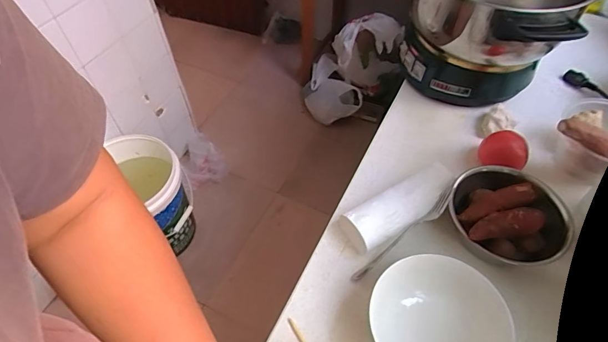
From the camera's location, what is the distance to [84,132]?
26.9 cm

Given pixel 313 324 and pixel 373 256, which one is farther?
pixel 373 256

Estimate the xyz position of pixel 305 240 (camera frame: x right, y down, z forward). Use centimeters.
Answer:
(0.7, 25.6, 145.5)

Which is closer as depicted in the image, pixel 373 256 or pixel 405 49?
pixel 373 256

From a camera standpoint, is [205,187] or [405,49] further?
[205,187]

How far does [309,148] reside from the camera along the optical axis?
191.2 centimetres

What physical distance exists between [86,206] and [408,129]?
549 millimetres

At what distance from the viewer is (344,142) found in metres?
1.869

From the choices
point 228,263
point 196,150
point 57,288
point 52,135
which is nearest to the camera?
point 52,135

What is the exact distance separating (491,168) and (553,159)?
16.3 cm

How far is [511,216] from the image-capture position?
1.721 feet

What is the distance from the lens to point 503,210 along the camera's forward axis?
53.9cm

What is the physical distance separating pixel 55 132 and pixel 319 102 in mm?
1683

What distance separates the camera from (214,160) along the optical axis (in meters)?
1.606

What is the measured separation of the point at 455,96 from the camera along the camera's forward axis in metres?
0.734

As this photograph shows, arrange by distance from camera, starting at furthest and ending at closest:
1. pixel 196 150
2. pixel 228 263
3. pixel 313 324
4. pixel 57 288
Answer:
pixel 196 150 > pixel 228 263 > pixel 313 324 > pixel 57 288

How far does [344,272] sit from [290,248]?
3.024 feet

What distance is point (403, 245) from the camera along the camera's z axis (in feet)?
1.800

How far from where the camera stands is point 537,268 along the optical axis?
518 mm

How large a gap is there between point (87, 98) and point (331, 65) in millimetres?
1673

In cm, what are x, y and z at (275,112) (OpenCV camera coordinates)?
(-14.5, -30.1, 203.2)

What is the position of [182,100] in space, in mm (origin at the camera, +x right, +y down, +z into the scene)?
(-492, -285, 1581)

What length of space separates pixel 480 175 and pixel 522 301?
0.182 m
